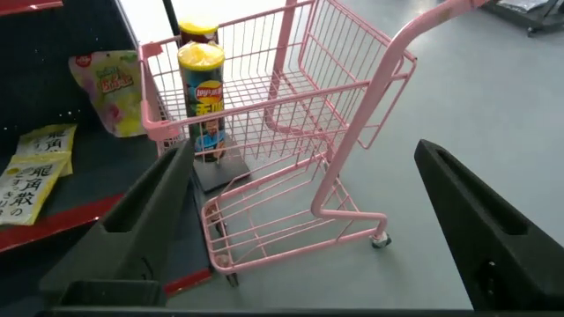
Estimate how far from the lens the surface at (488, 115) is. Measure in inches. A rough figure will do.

The depth is 64in.

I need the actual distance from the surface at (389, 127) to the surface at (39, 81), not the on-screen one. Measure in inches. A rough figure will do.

The distance is about 56in.

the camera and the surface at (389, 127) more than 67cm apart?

yes

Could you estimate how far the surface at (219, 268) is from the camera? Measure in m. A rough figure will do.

Roughly 0.92m from the viewpoint.

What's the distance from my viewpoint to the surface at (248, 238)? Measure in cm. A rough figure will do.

I'd say 110cm.

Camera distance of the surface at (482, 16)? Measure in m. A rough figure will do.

Maybe 2.40m.

